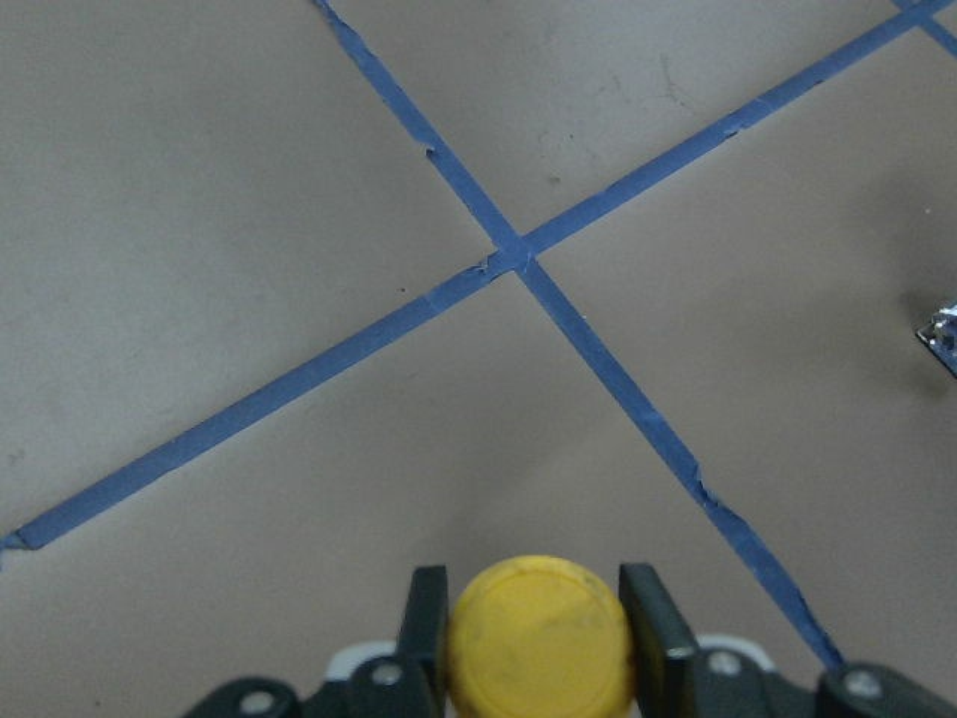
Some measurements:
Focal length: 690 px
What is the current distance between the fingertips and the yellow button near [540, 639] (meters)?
approximately 0.026 meters
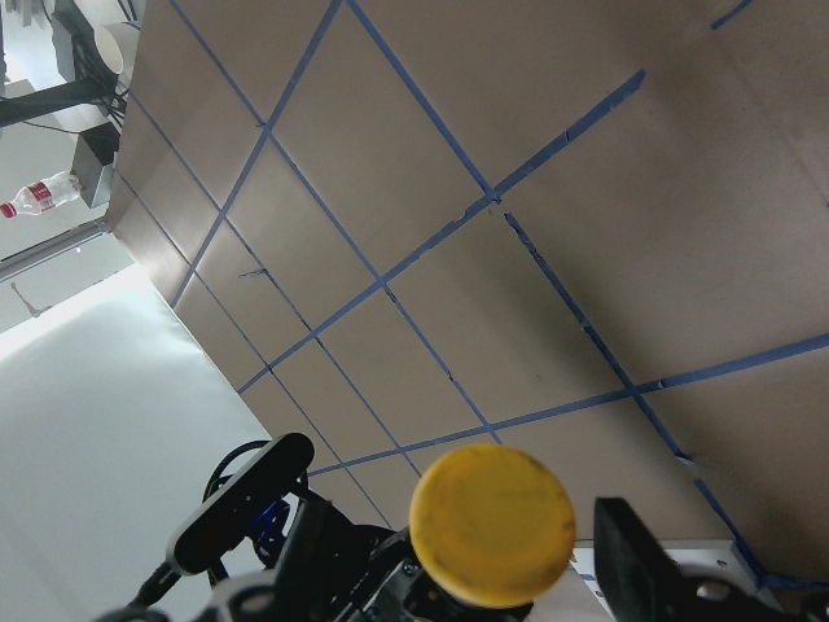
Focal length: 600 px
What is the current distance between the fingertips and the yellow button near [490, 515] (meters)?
approximately 0.021 meters
